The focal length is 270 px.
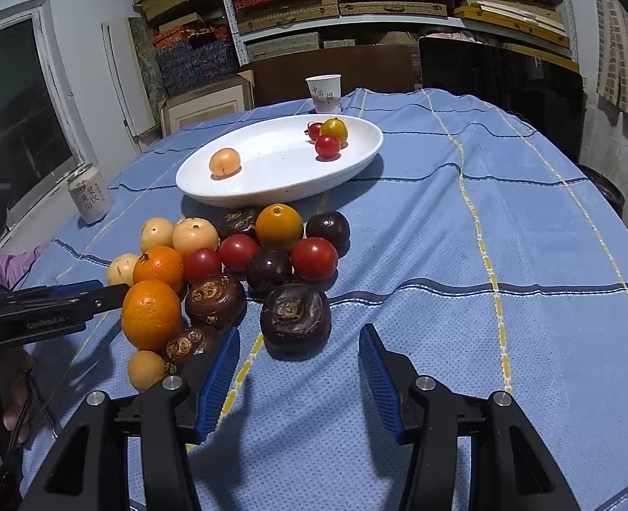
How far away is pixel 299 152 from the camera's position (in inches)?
13.76

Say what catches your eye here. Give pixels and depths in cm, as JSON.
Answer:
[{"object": "blue checked tablecloth", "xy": [499, 246], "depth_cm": 18.3}, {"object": "white oval plate", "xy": [254, 180], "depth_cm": 30.6}, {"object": "paper cup", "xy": [325, 92], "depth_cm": 48.0}, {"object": "drink can", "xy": [89, 195], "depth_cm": 31.5}]

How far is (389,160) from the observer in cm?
31.5

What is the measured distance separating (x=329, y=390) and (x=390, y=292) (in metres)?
0.074

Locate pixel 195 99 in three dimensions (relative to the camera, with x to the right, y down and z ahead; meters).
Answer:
(-0.666, -0.897, 1.279)

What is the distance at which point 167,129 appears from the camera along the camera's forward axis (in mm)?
1392

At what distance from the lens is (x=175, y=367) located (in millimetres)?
128

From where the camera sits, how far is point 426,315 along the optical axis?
15.2 cm

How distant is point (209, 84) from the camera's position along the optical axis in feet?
4.141

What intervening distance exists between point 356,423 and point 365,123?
0.340m

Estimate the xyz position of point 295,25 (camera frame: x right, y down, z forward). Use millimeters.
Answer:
(-72, -1155, 1014)

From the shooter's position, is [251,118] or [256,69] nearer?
[251,118]

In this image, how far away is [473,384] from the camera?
115 millimetres

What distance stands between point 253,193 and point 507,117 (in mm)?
536

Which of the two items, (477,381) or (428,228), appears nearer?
(477,381)

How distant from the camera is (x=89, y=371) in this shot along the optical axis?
145 millimetres

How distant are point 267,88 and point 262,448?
1.511 m

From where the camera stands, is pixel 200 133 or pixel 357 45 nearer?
pixel 200 133
